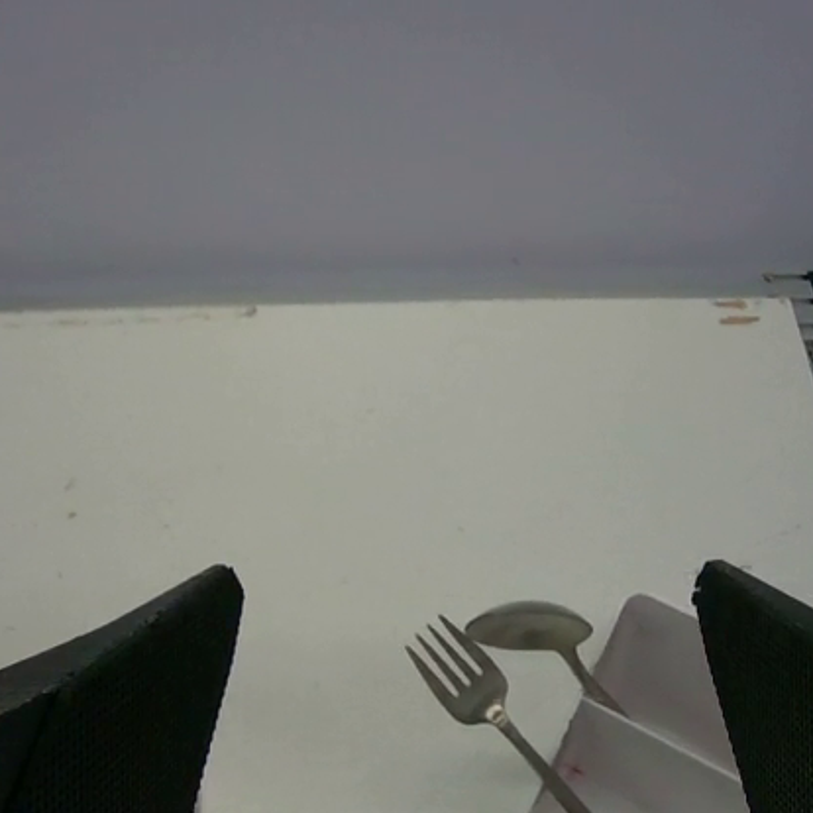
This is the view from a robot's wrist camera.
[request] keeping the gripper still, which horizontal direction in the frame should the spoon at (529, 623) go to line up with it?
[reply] left
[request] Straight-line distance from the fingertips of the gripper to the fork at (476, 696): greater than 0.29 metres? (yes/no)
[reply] no
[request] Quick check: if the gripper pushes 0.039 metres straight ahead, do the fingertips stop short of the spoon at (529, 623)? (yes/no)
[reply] yes
